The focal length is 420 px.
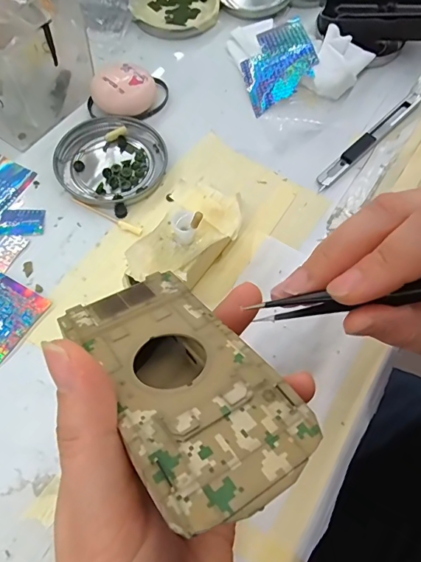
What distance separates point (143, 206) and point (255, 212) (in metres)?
0.08

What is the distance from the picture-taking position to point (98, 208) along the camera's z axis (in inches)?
11.45

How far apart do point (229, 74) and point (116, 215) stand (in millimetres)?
165

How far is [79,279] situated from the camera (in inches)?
10.59

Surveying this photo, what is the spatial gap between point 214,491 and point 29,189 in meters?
0.26

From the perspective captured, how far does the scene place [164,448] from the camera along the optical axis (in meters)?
0.12

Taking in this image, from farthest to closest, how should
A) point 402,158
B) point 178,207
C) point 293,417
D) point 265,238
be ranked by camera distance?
point 402,158
point 265,238
point 178,207
point 293,417

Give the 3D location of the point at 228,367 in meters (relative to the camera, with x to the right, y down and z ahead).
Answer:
(0.006, 0.028, 0.137)

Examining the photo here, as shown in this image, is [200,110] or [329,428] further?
[200,110]

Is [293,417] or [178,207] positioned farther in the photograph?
[178,207]

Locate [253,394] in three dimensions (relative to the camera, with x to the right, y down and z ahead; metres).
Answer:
(0.013, 0.035, 0.128)

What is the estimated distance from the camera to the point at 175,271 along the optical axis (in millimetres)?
234

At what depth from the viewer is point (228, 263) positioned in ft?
0.91

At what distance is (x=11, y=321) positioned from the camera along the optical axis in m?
0.25

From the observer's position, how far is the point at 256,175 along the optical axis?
0.31 m

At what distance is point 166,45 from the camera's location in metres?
0.37

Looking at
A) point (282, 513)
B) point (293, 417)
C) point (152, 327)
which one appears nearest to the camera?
point (293, 417)

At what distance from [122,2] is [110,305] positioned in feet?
1.12

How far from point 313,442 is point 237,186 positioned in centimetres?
21.9

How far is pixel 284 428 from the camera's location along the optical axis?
12.1 centimetres

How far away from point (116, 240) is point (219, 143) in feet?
0.37

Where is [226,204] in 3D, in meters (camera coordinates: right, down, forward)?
(0.010, -0.047, 0.258)

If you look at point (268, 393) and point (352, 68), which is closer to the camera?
point (268, 393)
